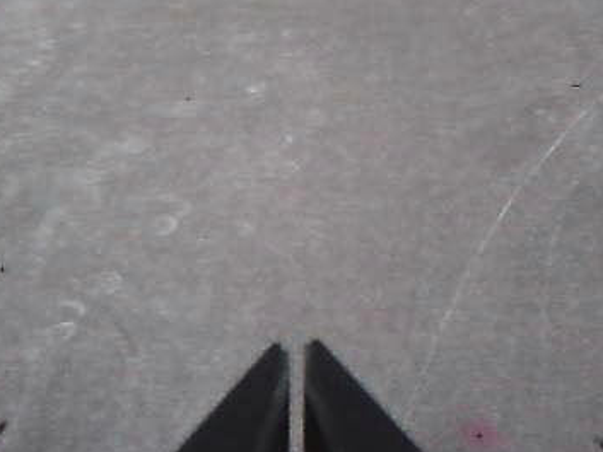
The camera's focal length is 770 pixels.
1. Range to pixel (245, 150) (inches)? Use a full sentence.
Pixel (245, 150) is at a depth of 15.6 in.
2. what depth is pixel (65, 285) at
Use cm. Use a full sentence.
From where the picture was taken, pixel (65, 285) is about 31.5 cm away.
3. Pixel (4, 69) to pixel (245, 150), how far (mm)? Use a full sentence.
Pixel (245, 150) lies at a distance from pixel (4, 69) of about 196 mm.
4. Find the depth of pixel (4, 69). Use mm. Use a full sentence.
Seen from the camera, pixel (4, 69) lies at a depth of 488 mm.
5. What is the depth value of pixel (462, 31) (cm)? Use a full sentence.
Pixel (462, 31) is at a depth of 50.5 cm.
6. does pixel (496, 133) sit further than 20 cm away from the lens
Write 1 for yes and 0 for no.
1
